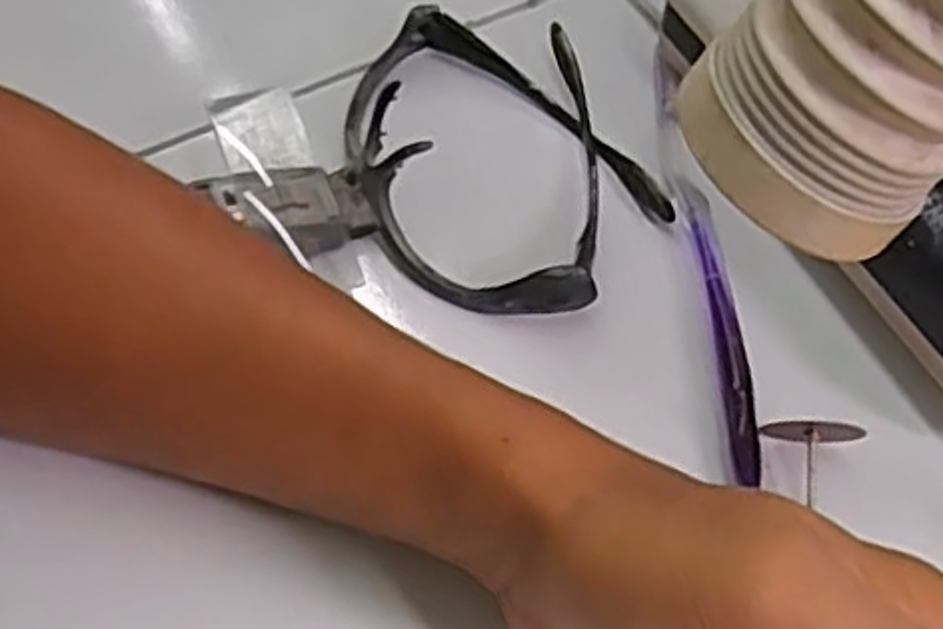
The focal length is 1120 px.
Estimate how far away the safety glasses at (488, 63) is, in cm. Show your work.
Edge pixels: (407, 14), (589, 306)
Real size ≈ 11.8 cm
Apparent size = √((589 − 407)² + (306 − 14)²) = 344 px
Depth = focal length × real size ÷ apparent size = 1120 × 11.8 ÷ 344 = 38.4 cm
